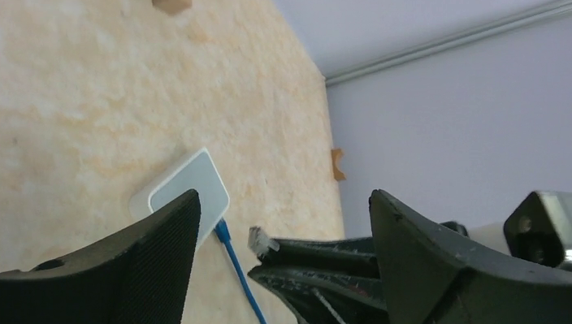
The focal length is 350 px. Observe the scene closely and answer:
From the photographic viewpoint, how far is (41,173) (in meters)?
0.226

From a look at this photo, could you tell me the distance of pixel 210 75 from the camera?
0.436m

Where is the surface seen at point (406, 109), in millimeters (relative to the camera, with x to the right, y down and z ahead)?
(312, -137, 904)

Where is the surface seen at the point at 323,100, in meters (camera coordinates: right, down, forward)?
(0.097, -0.160, 0.904)

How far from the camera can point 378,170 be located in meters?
0.886

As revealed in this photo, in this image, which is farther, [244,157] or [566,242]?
[244,157]

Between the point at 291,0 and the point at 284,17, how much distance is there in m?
0.039

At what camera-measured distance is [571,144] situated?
0.721 metres

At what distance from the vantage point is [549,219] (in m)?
0.173

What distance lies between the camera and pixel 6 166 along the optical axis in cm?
20.8

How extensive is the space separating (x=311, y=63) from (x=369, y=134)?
9.38 inches

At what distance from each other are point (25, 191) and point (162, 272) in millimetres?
169

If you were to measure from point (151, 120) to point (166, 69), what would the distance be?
0.066 meters

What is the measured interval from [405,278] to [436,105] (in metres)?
0.857

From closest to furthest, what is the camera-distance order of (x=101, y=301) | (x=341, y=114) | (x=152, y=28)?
(x=101, y=301), (x=152, y=28), (x=341, y=114)

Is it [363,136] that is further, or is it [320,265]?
[363,136]

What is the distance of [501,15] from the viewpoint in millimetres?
836

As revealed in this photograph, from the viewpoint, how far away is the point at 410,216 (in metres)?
0.111

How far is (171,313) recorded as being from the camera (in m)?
0.111

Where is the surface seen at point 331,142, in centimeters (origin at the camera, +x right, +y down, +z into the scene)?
(11.7, -5.0, 89.3)

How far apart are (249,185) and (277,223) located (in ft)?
0.280

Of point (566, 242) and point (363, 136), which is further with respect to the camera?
point (363, 136)

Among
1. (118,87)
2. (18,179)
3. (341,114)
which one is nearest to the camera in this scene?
(18,179)
